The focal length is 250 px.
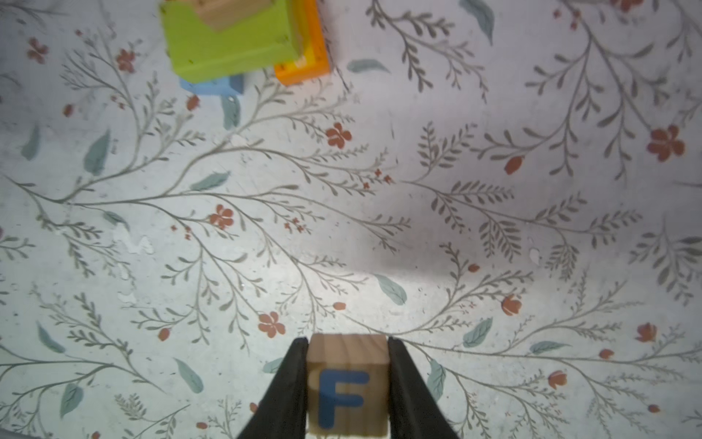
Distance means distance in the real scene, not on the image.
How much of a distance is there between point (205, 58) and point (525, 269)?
0.204 m

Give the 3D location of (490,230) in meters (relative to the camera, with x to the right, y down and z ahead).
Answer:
(0.085, 0.009, 0.146)

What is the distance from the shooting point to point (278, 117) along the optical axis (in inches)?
5.76

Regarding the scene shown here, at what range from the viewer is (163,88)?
149mm

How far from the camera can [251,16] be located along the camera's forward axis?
11.2 centimetres

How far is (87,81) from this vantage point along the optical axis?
0.151 m

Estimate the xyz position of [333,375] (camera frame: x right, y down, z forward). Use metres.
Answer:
(-0.005, 0.052, 0.084)

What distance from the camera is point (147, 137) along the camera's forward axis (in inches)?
6.04

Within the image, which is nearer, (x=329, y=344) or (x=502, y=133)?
(x=329, y=344)

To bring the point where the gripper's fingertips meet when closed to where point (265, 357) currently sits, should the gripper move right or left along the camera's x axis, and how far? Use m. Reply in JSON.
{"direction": "left", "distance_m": 0.056}

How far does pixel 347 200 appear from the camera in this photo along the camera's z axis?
0.150 meters

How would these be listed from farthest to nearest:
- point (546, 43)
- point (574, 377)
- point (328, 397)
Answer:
point (574, 377)
point (546, 43)
point (328, 397)

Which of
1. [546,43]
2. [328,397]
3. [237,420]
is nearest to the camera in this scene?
[328,397]

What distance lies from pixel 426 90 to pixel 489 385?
0.178 metres

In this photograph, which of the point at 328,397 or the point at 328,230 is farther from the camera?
the point at 328,230

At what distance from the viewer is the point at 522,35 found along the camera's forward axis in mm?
132

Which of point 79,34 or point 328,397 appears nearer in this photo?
point 328,397

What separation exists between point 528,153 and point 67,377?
347 millimetres

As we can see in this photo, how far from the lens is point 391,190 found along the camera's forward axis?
147mm

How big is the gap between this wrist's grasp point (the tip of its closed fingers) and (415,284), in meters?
0.074

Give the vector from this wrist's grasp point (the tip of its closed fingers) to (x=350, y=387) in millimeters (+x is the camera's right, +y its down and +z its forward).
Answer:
(2, 6, -9)

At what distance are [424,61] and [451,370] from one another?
179 mm

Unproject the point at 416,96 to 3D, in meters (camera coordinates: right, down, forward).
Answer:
(0.039, -0.062, 0.139)

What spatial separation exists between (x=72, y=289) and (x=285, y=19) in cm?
22.0

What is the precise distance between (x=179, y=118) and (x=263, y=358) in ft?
0.511

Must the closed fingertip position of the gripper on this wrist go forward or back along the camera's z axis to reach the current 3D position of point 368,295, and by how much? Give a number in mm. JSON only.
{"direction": "forward", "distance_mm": 63}

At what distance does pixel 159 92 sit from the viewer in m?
0.149
